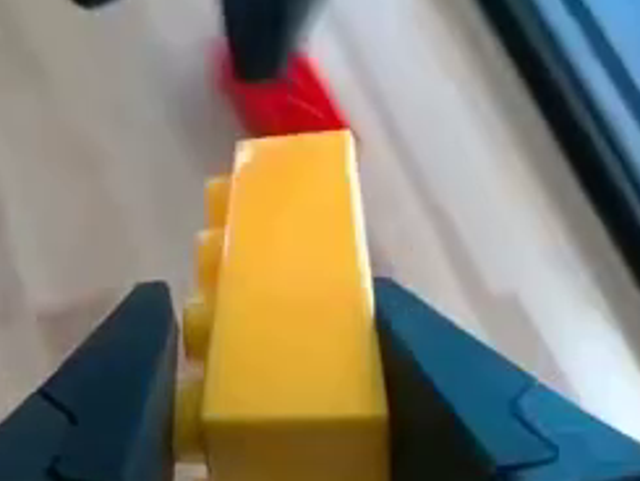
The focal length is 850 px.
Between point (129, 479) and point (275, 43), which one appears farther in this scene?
point (275, 43)

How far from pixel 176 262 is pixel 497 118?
0.630 feet

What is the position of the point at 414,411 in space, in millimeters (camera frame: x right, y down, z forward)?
(8, 16, 82)

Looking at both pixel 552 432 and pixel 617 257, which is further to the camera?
pixel 617 257

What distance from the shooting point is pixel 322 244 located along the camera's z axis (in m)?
0.111

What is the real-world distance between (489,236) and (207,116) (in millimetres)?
139

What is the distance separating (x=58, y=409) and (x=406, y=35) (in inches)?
14.89

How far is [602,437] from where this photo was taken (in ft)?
0.238

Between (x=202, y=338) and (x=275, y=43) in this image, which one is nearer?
(x=202, y=338)

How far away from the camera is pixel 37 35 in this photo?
326 mm

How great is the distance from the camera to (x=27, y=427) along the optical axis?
6.7cm

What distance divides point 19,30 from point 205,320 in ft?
0.862

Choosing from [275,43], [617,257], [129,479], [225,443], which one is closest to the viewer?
[129,479]

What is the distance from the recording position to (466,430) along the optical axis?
7.1cm

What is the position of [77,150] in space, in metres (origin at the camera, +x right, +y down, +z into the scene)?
(-0.094, -0.034, 0.315)

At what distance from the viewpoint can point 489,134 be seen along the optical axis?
1.392 feet

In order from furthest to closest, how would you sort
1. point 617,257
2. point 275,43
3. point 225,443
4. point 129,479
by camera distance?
point 617,257
point 275,43
point 225,443
point 129,479

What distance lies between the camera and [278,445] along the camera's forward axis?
0.087 metres

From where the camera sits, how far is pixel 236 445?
87 mm

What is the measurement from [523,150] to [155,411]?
0.373m

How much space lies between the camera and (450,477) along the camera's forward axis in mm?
72

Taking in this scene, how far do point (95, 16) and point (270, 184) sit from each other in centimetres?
25.1

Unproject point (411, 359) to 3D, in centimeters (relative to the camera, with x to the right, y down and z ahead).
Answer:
(0.8, 1.1, 8.5)
